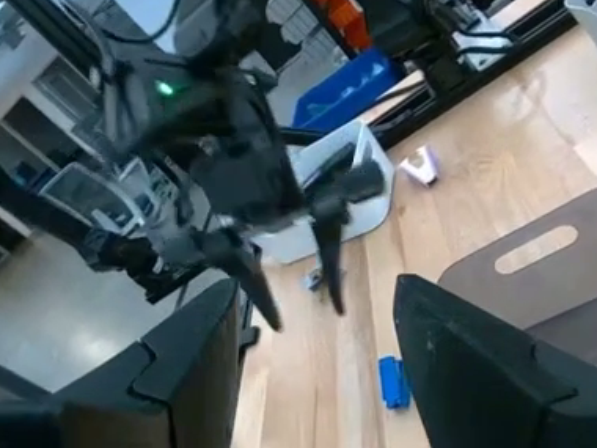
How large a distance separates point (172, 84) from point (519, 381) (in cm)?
33.8

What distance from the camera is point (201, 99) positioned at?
1.200 feet

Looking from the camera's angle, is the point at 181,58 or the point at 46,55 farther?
the point at 46,55

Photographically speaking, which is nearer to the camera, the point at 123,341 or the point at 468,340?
the point at 468,340

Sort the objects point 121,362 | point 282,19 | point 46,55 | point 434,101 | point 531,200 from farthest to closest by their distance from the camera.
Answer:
point 46,55 > point 282,19 > point 434,101 > point 531,200 > point 121,362

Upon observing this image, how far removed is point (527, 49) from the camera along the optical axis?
65.4cm

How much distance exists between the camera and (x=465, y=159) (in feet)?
1.957

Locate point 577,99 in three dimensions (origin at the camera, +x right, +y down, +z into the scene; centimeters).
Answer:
(28.8, -12.9, 53.7)

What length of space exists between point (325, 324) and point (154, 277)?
18.16 inches

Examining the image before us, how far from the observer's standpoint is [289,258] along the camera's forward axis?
27.29 inches

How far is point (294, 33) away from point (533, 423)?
312.4cm

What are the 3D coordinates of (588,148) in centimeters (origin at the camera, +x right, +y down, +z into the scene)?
(26.6, -7.0, 48.0)

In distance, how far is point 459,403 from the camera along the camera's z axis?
8.0 centimetres

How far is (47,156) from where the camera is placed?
4.862 m

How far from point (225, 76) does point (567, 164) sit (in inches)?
12.88

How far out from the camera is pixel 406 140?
0.722 meters

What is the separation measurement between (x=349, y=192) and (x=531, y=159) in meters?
0.246

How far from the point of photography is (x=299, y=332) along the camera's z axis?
587mm

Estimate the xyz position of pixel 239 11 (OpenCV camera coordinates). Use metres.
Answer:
(-0.046, -0.163, 0.383)

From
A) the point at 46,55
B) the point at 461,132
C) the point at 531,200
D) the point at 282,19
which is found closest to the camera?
the point at 531,200

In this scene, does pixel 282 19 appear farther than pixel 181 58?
Yes

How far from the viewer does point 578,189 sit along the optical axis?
454mm

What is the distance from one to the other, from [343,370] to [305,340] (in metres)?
0.080
